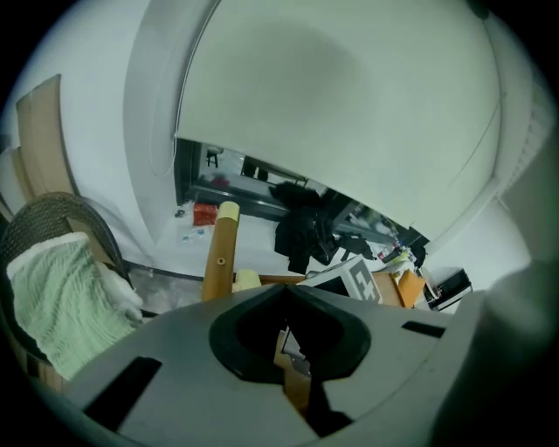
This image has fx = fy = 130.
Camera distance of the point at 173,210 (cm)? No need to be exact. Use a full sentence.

The point at 173,210 is at a depth of 52 cm.

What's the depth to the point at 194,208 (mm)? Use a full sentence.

The distance between the lens and the point at 194,208 is 594 mm.

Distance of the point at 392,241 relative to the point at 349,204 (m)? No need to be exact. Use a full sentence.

The straight-line distance between the point at 349,204 and the point at 392,241 is 1.31 m.

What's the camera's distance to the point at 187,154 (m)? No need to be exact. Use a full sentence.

The point at 187,154 is at a depth of 0.47 m.

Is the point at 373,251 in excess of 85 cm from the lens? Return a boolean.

True

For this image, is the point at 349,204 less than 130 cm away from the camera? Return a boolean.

True

